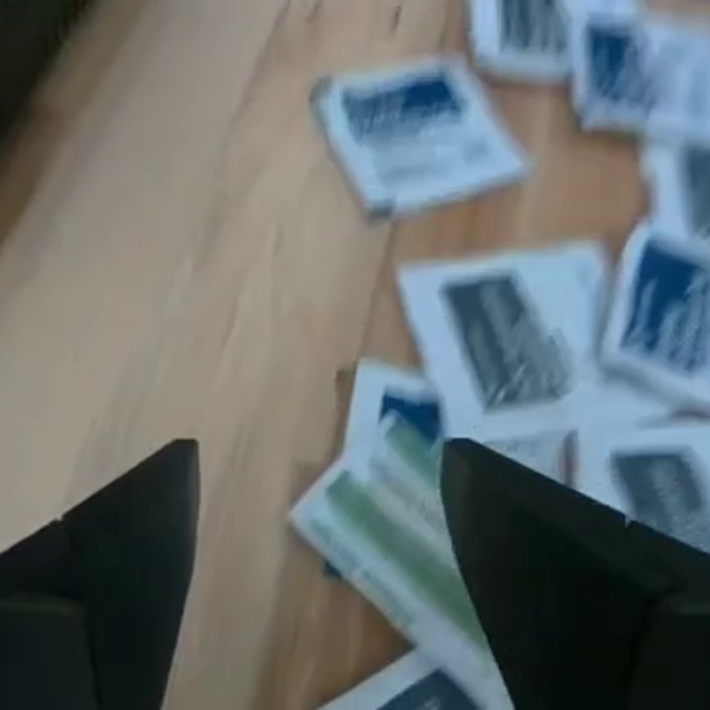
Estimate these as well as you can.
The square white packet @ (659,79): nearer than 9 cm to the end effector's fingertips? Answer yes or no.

no

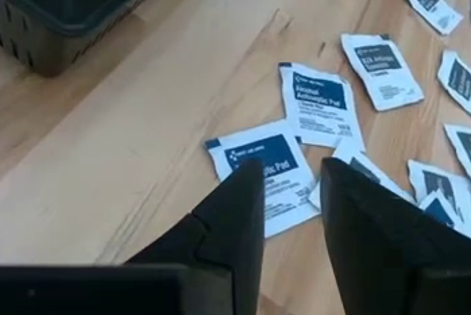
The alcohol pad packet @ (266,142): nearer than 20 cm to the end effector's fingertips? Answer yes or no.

yes

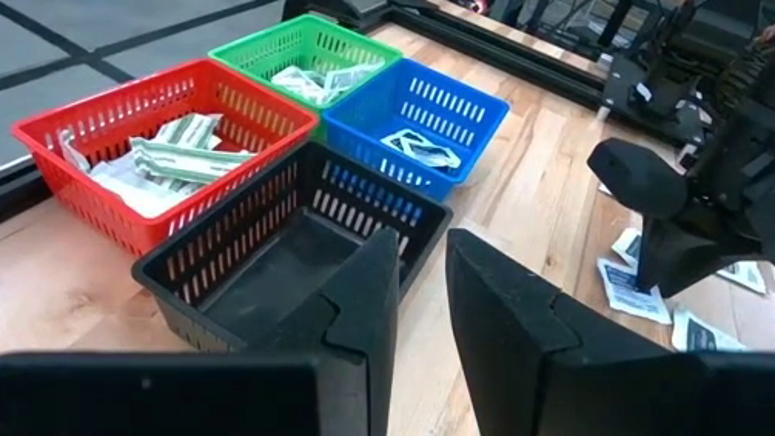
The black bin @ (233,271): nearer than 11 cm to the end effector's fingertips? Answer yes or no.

no

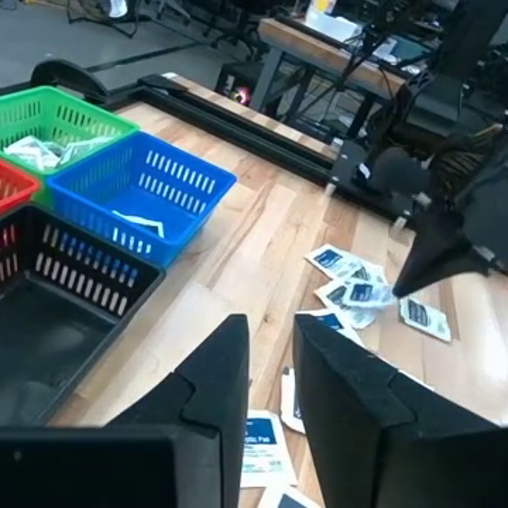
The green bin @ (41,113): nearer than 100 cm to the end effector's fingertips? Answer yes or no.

yes

